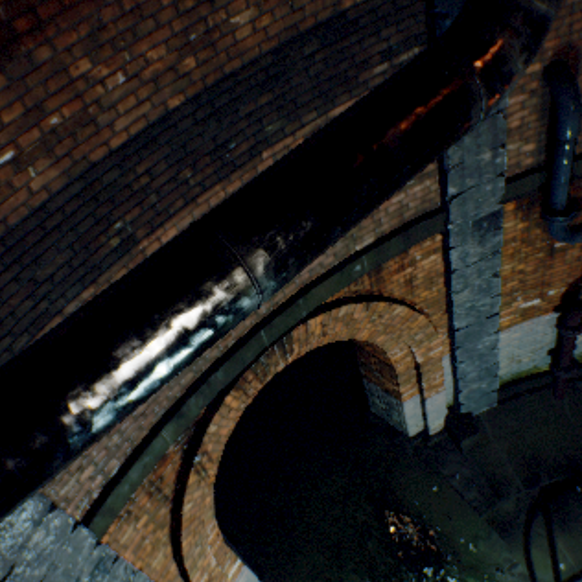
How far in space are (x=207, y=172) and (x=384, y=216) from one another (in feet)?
7.43

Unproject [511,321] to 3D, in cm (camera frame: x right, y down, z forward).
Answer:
(314, 45, 852)

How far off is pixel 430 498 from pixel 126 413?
7560 millimetres

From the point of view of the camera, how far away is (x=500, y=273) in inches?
304

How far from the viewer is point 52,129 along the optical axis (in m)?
3.79

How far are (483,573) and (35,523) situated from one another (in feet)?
22.2

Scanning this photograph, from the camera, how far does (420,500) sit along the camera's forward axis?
31.1 feet

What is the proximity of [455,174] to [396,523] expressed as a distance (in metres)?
5.97

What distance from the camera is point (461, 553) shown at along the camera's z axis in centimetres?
882

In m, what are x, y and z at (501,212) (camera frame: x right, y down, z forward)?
(2.35, -0.87, 6.70)

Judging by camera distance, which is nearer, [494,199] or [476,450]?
[494,199]

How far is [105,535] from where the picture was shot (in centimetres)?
535

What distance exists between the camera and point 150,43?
13.1 feet

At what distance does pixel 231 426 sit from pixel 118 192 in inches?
126

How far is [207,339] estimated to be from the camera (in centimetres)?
323

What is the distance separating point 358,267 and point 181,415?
2433 mm

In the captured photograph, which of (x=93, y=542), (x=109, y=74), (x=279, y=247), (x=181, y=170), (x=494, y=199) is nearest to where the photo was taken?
(x=279, y=247)

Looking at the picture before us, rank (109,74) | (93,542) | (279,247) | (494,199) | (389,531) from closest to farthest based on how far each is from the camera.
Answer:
(279,247), (109,74), (93,542), (494,199), (389,531)

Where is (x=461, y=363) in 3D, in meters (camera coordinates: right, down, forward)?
(2.43, 1.06, 8.51)

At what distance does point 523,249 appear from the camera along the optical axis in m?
7.53

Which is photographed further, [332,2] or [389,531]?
[389,531]

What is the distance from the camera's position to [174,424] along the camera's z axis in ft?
18.3
